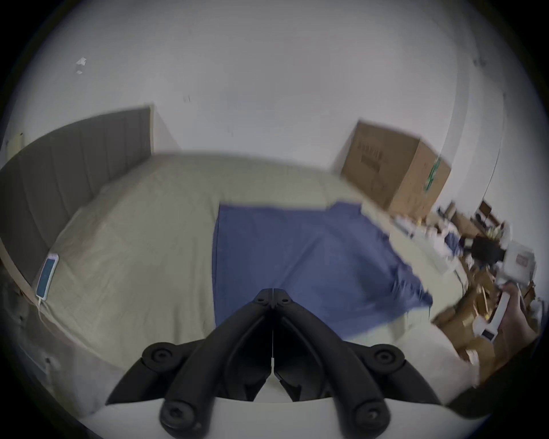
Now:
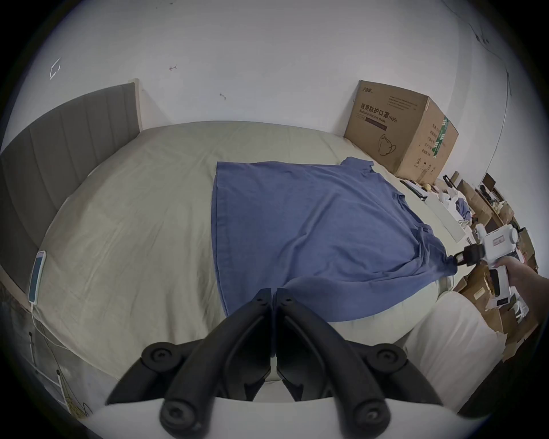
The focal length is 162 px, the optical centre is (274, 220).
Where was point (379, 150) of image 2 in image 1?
[372, 188]
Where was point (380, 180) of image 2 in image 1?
[366, 223]
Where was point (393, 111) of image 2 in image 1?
[387, 151]
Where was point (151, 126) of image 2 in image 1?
[161, 149]
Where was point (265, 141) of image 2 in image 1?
[264, 181]
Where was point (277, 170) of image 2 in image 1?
[271, 213]
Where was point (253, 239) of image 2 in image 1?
[245, 275]
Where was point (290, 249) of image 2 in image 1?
[274, 285]
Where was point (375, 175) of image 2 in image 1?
[362, 218]
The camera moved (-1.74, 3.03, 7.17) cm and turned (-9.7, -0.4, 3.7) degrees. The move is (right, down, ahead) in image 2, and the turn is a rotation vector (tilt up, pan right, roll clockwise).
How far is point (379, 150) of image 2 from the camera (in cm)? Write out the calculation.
Match in image 1: (372, 188)
Lens distortion: too large to triangulate
Depth by eye ≈ 79.2 cm
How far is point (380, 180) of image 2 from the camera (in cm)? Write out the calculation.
Match in image 1: (366, 223)
Lens distortion: too large to triangulate
Depth by eye ≈ 54.2 cm
